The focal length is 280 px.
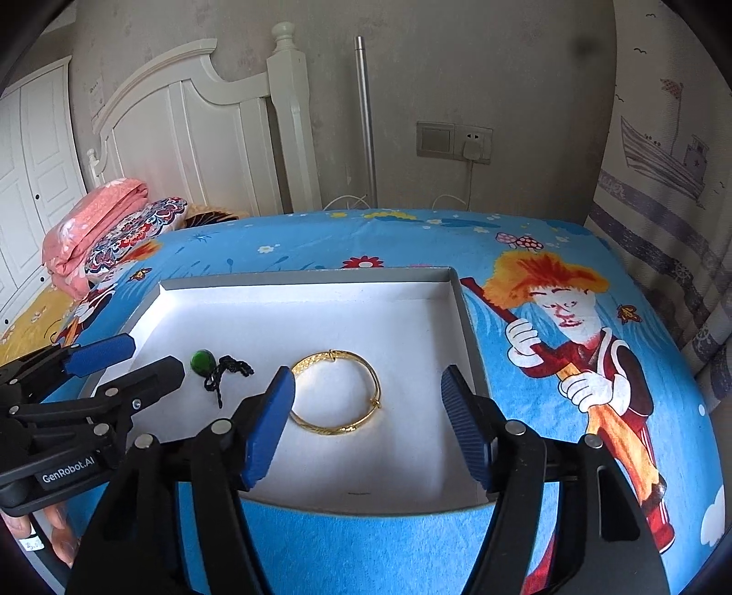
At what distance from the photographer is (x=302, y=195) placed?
70.0 centimetres

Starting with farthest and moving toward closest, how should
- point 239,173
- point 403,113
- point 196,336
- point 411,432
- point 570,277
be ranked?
point 239,173
point 403,113
point 570,277
point 196,336
point 411,432

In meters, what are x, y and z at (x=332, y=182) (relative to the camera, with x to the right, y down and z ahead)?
(-0.098, -0.329, 0.723)

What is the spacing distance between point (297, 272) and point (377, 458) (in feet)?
0.516

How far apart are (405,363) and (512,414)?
81 mm

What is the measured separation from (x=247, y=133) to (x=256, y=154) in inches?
2.86

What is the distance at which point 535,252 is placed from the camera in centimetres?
29.0

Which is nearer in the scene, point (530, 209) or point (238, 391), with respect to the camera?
point (238, 391)

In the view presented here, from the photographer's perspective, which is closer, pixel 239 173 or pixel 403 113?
pixel 403 113

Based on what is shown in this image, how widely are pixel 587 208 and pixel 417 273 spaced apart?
639mm

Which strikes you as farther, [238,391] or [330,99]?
[330,99]

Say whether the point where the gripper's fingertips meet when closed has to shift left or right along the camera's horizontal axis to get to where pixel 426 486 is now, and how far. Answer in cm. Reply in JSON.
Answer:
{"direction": "right", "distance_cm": 3.0}

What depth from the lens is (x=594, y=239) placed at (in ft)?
1.039

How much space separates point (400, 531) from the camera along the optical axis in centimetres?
10.8

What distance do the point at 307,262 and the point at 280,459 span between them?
0.210 meters

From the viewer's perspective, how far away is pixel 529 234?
0.327 metres

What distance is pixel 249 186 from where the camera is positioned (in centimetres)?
74.9

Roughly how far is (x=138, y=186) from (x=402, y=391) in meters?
1.307

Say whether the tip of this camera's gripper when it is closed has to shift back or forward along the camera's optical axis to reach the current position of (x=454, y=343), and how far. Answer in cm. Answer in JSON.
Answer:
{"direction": "forward", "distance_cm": 6.1}

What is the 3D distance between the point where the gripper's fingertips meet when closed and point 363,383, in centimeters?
4.9

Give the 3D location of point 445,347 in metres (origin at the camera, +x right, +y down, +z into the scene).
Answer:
(0.054, 0.031, 0.192)

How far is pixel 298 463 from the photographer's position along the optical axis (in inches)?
5.44

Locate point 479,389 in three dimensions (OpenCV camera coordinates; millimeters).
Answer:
(62, 49, 144)

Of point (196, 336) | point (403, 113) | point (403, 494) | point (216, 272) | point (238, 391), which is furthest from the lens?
point (403, 113)

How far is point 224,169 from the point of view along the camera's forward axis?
0.728 metres

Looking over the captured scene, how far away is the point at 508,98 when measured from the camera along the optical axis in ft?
1.465

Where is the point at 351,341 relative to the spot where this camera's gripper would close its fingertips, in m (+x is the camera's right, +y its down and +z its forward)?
(-0.013, -0.008, 0.074)
